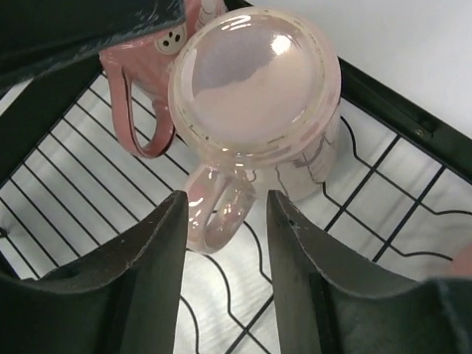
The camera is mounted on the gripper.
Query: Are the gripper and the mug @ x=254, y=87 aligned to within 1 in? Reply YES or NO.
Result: YES
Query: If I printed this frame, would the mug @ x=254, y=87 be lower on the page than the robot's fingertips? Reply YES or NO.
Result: NO
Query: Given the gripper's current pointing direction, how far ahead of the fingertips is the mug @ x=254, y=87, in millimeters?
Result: 57 mm
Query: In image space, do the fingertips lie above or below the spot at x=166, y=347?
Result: above
